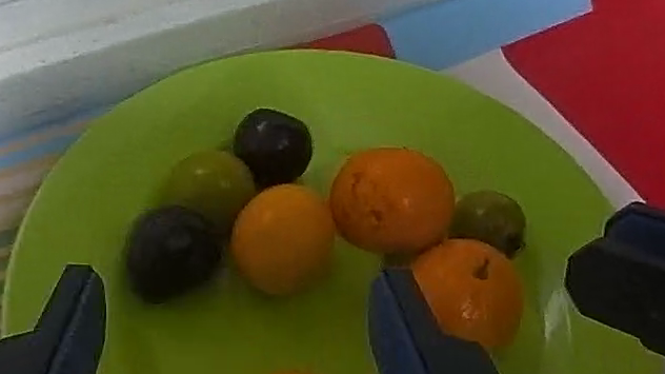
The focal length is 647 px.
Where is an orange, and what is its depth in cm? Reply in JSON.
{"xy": [281, 238], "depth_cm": 19.3}
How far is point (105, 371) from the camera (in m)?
0.17
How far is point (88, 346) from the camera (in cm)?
10.3
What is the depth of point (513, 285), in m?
0.18
